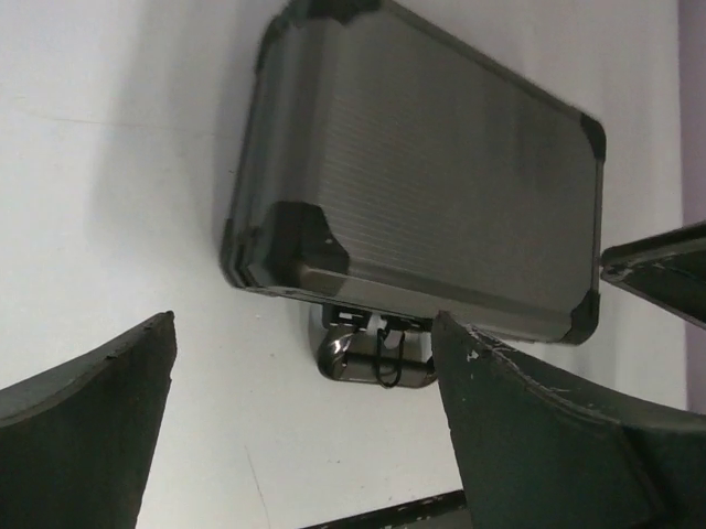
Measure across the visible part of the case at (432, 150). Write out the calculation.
Real size ≈ 20.6 cm
Endpoints: (403, 316), (453, 36)
Size in pixels = √((453 − 403)² + (316 − 36)²) = 284 px
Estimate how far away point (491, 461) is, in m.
0.10
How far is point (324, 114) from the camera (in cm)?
28.4
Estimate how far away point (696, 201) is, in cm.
72.2
